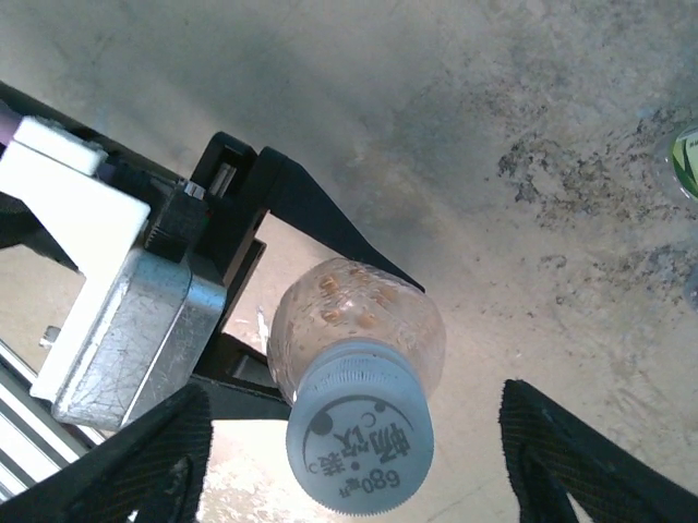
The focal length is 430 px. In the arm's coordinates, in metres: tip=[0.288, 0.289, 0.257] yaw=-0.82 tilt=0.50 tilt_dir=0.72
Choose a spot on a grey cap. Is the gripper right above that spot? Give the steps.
Grey cap: at (360, 436)
Spot straight below the gripper: (355, 404)
Error right in the picture: about 0.001 m
Error up in the picture: about -0.005 m
Picture right, in the arm's axes = (cos(yaw), sin(yaw)) = (cos(-0.82), sin(-0.82)) = (0.682, -0.731)
Picture up, in the arm's axes = (-sin(yaw), cos(yaw)) = (0.731, 0.682)
Move = error right * picture right + error up * picture up = 0.001 * (0.682, -0.731) + (-0.005) * (0.731, 0.682) = (-0.003, -0.004) m
Target = tip + move = (0.288, 0.289) + (-0.003, -0.004) = (0.285, 0.285) m
Length of the move = sqrt((-0.003)^2 + (-0.004)^2) = 0.005 m
Lined up (within 0.02 m)? 0.005 < 0.02, so yes
